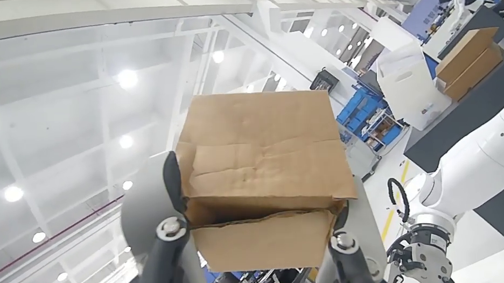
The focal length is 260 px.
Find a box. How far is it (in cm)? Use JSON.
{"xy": [266, 174], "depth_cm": 11.2}
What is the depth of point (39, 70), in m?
4.304
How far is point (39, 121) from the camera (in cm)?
475.3
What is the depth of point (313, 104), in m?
0.139
